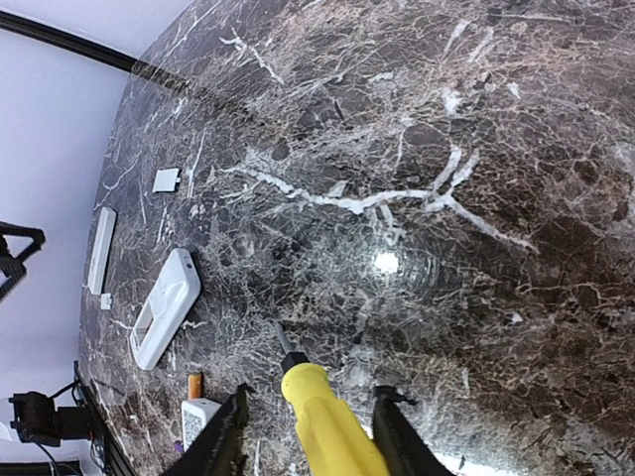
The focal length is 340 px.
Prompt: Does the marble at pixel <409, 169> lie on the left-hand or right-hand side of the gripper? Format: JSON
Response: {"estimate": "right"}

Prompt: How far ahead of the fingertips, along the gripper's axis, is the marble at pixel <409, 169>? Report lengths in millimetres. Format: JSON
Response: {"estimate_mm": 89}

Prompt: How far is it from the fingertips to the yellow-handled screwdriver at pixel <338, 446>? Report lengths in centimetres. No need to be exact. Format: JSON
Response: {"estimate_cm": 2}

